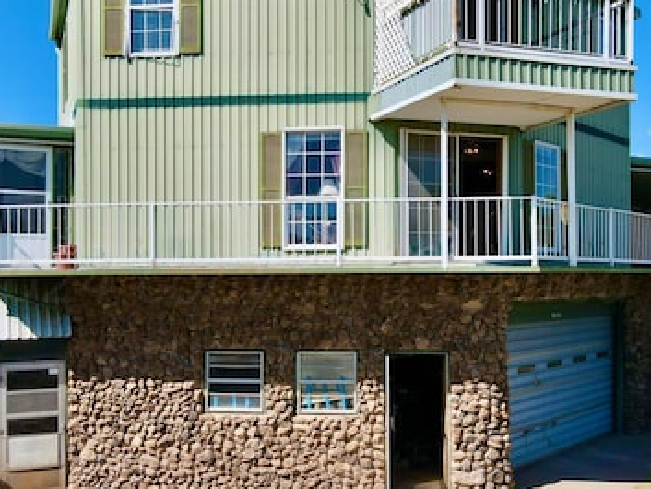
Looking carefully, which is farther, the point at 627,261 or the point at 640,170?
the point at 640,170

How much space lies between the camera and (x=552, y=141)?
14773 mm

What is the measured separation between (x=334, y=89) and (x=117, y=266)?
16.1 ft

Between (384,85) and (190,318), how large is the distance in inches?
202

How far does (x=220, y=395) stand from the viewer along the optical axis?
1296 cm

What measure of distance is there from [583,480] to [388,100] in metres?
7.30

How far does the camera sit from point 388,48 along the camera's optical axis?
13.3m

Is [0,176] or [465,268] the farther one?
[0,176]

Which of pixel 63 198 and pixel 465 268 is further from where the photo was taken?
pixel 63 198

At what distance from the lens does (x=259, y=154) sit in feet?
44.9

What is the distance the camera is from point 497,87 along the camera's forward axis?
11.3m

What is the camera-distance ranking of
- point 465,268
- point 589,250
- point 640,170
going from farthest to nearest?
point 640,170 → point 589,250 → point 465,268

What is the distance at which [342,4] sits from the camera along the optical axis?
13.7 m

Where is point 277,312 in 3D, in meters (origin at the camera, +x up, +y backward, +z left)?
(-1.14, -12.76, 0.78)

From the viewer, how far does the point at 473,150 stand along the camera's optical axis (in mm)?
14002

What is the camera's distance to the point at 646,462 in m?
13.5

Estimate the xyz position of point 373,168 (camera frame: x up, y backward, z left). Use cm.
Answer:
(131, -1344, -85)

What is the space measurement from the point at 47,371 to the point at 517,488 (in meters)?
8.25

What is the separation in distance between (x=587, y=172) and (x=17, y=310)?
11.4 metres

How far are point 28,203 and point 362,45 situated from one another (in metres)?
6.84

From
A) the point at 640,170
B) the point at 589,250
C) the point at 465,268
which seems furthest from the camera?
the point at 640,170

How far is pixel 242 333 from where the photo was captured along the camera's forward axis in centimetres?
1287

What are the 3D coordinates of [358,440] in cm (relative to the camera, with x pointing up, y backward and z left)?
(-320, -1236, -55)
